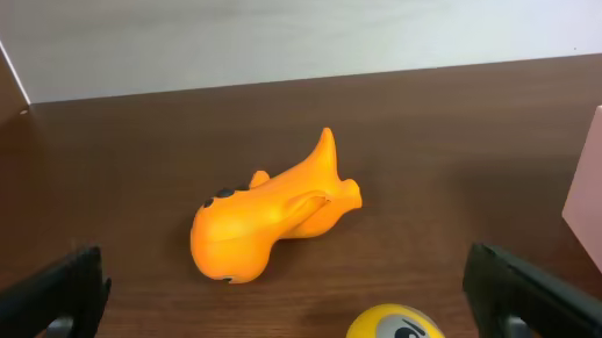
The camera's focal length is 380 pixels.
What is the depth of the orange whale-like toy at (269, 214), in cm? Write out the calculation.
Actual size ≈ 12.7 cm
Edge pixels: (194, 260), (336, 175)
Size in pixels = √((336 - 194)² + (260 - 175)²) = 165 px
Depth = focal length · actual size / size in pixels = 380 · 12.7 / 165 = 29.2 cm
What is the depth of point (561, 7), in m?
0.542
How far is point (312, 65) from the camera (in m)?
0.618
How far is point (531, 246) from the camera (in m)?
0.290
